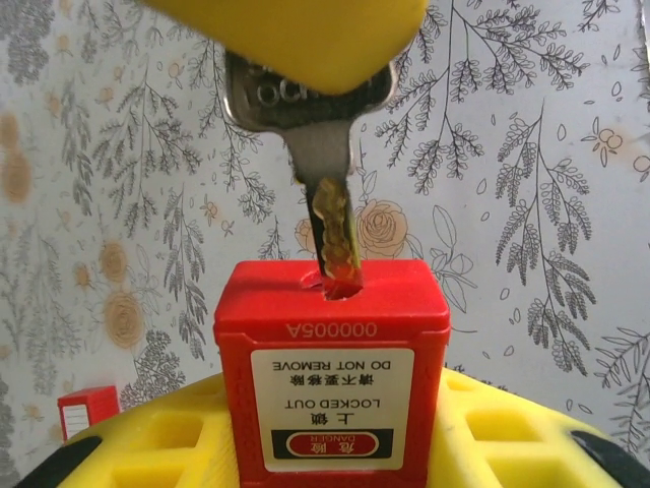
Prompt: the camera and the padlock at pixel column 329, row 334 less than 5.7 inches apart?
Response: yes

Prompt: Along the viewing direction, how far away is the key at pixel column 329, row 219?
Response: The camera is 2.5 inches from the key at pixel column 329, row 219.

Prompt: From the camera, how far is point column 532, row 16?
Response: Close to 6.5 inches.

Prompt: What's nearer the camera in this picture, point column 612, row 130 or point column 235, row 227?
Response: Point column 612, row 130.

